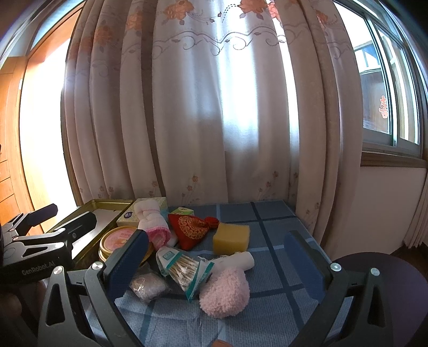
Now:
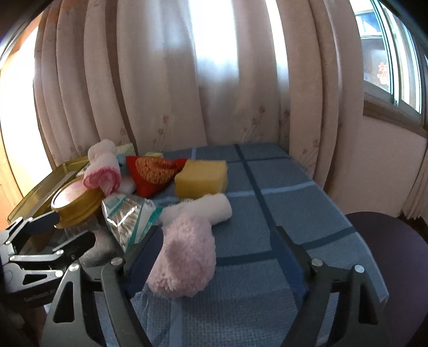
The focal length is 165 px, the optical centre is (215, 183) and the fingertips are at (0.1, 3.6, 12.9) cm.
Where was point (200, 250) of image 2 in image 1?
[242, 289]
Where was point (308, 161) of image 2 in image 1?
[310, 219]
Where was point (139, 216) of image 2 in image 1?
[198, 269]
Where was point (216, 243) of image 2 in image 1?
[249, 285]
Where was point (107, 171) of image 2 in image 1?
[161, 230]
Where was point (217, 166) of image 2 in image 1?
[243, 231]
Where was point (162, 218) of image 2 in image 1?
[212, 269]
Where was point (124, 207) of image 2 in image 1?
[180, 261]
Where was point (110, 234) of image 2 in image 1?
[163, 277]
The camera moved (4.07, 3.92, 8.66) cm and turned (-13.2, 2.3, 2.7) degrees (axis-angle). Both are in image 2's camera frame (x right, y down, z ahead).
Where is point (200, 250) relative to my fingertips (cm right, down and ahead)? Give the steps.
Match in image 1: (242, 289)
Lens distortion: too large to triangulate
Depth ≈ 10.6 cm
Right of the camera ≈ -1.1 cm
Down from the camera ≈ 4.6 cm
From the fingertips = (right, down, depth) - fingertips = (-1.1, 4.6, 10.6) - (0.1, 3.6, 12.9) = (-1.2, 1.0, -2.3) cm
Is that point where the fingertips would close? yes
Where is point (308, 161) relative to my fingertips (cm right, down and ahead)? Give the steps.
Match in image 1: (310, 219)
Lens distortion: too large to triangulate
Depth ≈ 29.4 cm
Right of the camera ≈ 18.7 cm
Down from the camera ≈ -4.5 cm
From the fingertips = (right, down, depth) - fingertips = (18.7, -4.5, 29.4) - (0.1, 3.6, 12.9) = (18.6, -8.1, 16.5) cm
Is that point where the fingertips would close? no
